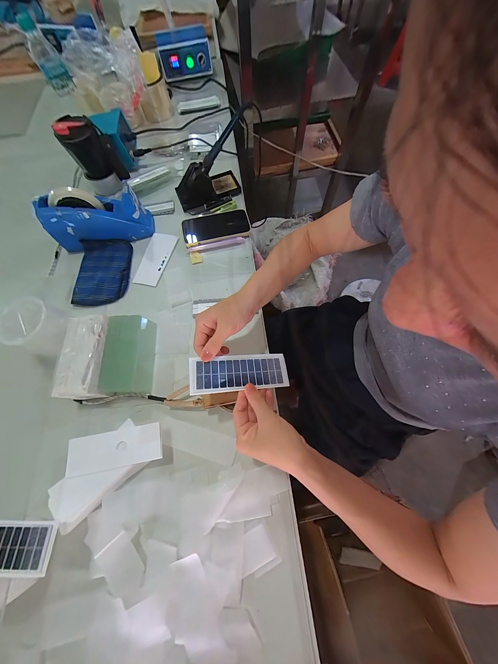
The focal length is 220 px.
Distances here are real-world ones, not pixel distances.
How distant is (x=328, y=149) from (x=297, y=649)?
68.60 inches

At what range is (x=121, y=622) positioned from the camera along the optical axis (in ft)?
0.911

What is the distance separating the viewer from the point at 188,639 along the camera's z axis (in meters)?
0.276

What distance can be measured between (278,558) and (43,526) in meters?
0.308

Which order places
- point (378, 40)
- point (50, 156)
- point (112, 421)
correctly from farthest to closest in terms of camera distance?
1. point (378, 40)
2. point (50, 156)
3. point (112, 421)

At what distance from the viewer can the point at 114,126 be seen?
56.4cm

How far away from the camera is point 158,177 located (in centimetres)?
59.0

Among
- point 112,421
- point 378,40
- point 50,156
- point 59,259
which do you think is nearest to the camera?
point 112,421

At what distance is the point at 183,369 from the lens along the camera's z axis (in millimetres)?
420

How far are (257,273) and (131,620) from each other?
19.36 inches

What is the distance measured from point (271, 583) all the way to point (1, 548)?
341 mm

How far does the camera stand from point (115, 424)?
1.283ft

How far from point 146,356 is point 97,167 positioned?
0.509m

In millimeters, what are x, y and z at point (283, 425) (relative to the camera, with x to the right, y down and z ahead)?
(44, 119, 279)

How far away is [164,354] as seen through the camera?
0.430 metres

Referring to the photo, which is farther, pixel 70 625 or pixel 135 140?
pixel 135 140

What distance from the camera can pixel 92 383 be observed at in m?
0.360

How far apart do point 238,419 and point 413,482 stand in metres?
1.236

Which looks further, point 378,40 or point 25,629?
point 378,40

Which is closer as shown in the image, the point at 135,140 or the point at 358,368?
the point at 358,368

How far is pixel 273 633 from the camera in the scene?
0.921ft

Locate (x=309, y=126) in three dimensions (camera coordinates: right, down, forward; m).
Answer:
(0.338, -1.150, 1.228)

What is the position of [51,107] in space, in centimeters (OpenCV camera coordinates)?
(-54.7, -62.0, 60.5)
